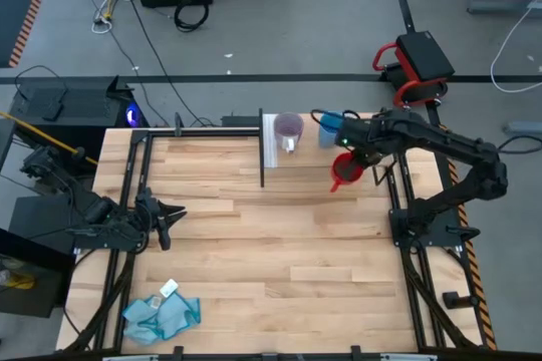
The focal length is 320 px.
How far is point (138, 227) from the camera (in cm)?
82.4
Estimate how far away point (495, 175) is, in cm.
64.1
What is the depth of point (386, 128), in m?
0.634
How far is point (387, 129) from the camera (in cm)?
63.4
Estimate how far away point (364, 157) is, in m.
0.781
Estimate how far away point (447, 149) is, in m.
0.638
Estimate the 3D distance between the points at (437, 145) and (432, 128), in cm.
3.6
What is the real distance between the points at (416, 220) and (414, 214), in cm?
2.6
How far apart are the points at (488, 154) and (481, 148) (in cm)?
1.7
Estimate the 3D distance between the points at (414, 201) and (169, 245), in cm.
69.6
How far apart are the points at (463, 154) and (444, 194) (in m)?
0.212
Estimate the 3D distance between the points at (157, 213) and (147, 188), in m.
0.114
